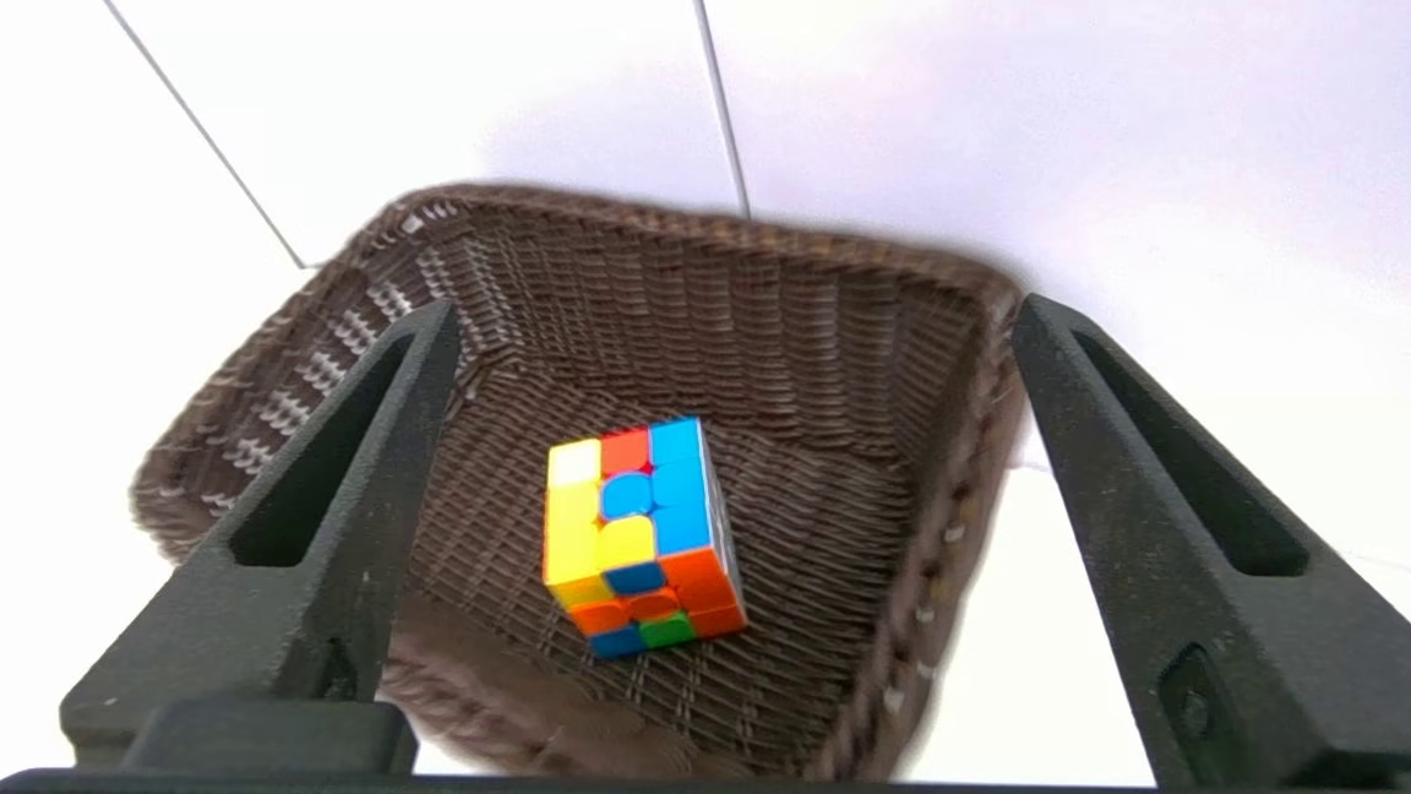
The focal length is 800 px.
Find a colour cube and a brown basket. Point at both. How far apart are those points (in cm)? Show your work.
Colour cube: at (638, 547), depth ~ 26.0 cm
Brown basket: at (649, 314), depth ~ 35.8 cm
Difference across the image ~ 8.2 cm
Depth difference = 35.8 - 26.0 = 9.8 cm
Straight-line distance = sqrt(difference across the image**2 + depth difference**2) = sqrt(8.2**2 + 9.8**2) = 12.8 cm
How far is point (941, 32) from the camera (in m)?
0.226
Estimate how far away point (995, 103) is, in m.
0.231
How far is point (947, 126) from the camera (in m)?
0.244
